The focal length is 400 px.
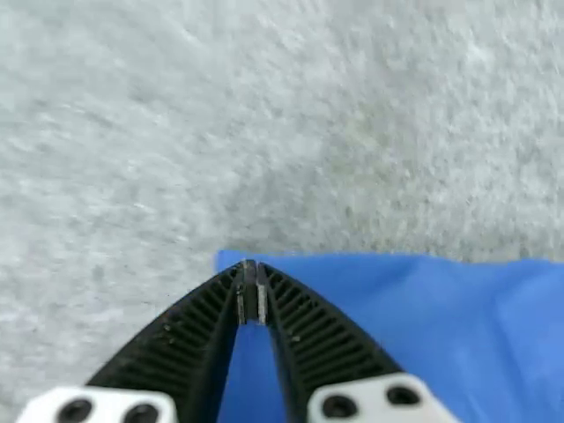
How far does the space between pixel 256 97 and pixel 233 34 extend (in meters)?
0.025

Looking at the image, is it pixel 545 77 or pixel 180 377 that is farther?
pixel 545 77

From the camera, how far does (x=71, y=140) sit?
0.143 metres

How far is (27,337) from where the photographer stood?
0.141 metres

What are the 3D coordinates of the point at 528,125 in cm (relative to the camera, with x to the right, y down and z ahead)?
(12.3, -3.9, 19.3)

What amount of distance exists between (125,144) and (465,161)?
0.147 metres

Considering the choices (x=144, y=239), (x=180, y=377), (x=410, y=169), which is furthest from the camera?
(x=410, y=169)

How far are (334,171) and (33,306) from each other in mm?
124

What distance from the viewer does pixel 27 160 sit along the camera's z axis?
140 millimetres

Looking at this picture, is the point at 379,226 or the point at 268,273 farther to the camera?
the point at 379,226

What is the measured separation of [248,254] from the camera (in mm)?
159

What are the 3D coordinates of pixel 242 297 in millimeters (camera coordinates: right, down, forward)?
(-9, 27, 120)

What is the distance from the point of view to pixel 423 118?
7.01 inches

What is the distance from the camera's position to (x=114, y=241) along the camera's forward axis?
14.7 cm

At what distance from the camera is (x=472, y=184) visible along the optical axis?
18.5cm

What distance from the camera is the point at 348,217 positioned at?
0.170m

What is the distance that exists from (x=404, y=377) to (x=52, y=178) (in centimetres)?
12.9

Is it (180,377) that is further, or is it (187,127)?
(187,127)

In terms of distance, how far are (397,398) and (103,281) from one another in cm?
11.1

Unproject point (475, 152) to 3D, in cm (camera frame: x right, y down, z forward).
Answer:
(9.4, -2.5, 18.5)

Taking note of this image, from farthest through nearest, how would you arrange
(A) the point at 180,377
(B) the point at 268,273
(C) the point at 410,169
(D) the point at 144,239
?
(C) the point at 410,169 → (D) the point at 144,239 → (B) the point at 268,273 → (A) the point at 180,377

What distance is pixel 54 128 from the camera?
142mm

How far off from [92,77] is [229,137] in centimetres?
5.3
